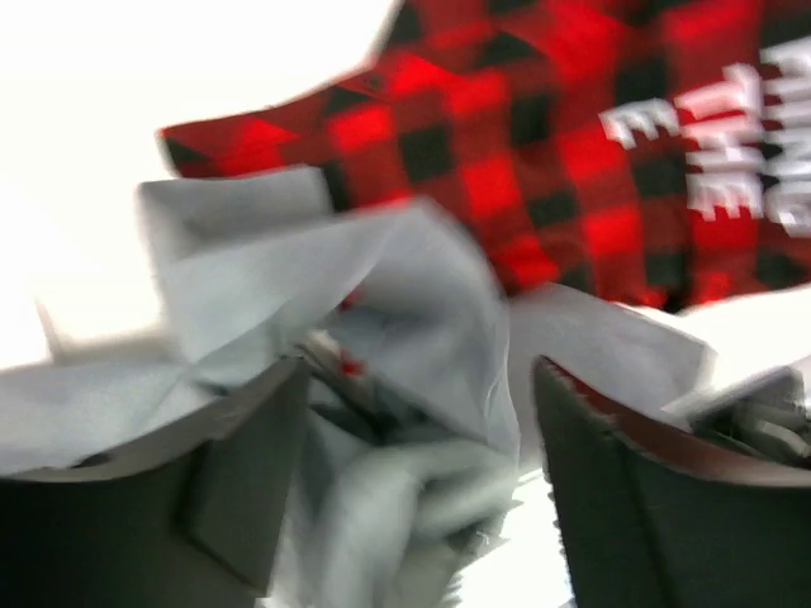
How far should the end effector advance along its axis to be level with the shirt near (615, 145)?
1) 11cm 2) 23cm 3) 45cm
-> 2)
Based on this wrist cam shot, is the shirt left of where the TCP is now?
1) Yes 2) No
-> 2)
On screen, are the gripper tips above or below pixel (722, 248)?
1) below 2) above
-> 1)
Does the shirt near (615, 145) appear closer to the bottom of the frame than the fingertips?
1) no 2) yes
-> 1)
